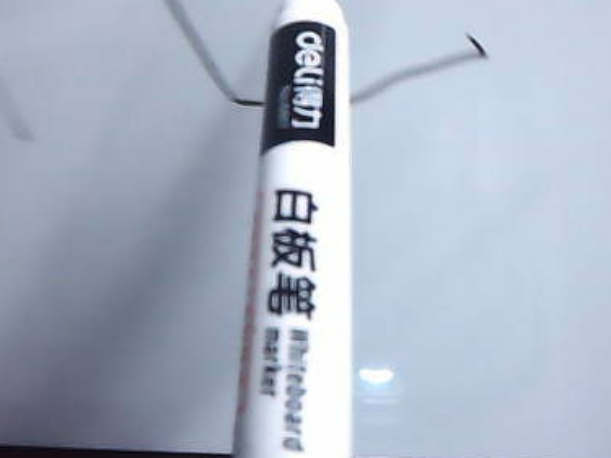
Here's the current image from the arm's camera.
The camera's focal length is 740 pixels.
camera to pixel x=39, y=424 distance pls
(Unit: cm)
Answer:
It's roughly 47.9 cm from the lens.
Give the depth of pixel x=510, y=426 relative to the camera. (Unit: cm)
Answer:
Depth: 37.9 cm.
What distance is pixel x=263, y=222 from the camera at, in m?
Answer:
Maybe 0.108 m.
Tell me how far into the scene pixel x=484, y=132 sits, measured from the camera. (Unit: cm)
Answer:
About 26.2 cm from the camera.
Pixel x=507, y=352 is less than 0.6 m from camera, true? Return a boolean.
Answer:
True
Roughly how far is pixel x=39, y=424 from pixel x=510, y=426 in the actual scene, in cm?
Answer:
Approximately 28.5 cm.
